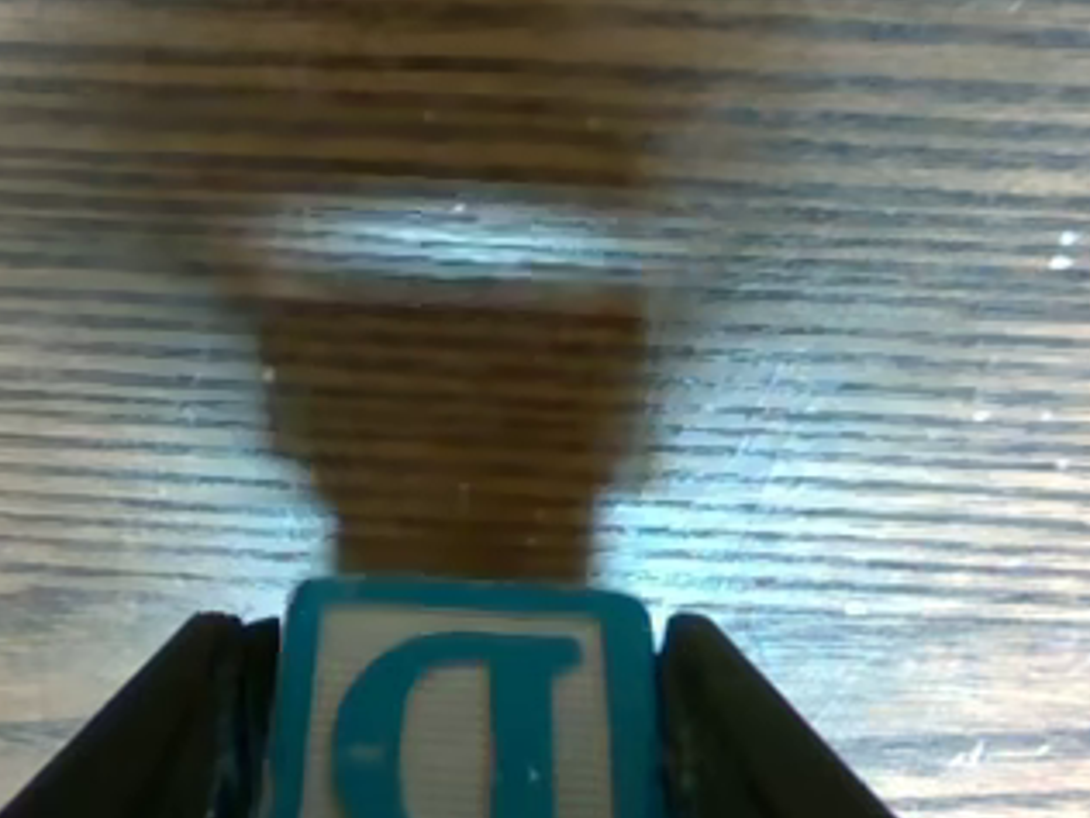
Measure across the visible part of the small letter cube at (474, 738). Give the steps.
Physical size ≈ 2.9 cm
Opposite edges: (270, 738), (657, 738)
Size in pixels = 657 - 270 = 387 px
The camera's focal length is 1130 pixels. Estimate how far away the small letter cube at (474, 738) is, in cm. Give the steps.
Depth = focal length · physical size / size in pixels = 1130 · 2.9 / 387 = 8.5 cm
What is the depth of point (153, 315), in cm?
10.2
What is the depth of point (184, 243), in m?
0.098
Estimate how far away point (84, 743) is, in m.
0.070
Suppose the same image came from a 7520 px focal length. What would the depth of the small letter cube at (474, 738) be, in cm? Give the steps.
Depth = focal length · physical size / size in pixels = 7520 · 2.9 / 387 = 56.4 cm
